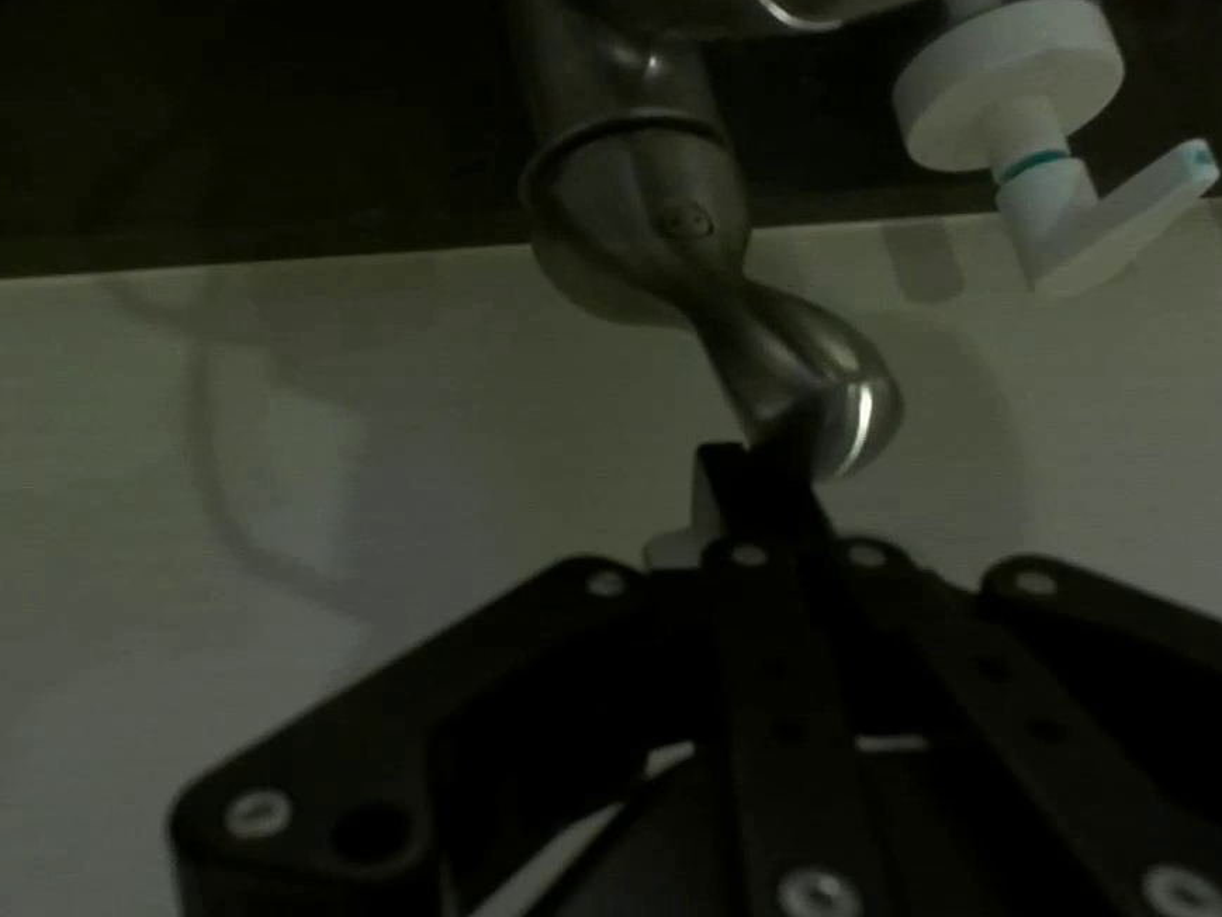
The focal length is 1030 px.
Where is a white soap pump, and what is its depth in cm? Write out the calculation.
Pixel: (1015, 75)
Edge pixels: (952, 24), (1151, 240)
Span in the image = sqrt((1151 - 952)**2 + (240 - 24)**2) = 294 px
True span ~ 7.7 cm
Depth = focal length * true span / span in the image = 1030 * 7.7 / 294 = 27.0 cm
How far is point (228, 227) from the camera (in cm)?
30.7
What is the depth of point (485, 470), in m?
0.318
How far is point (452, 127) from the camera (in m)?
0.327
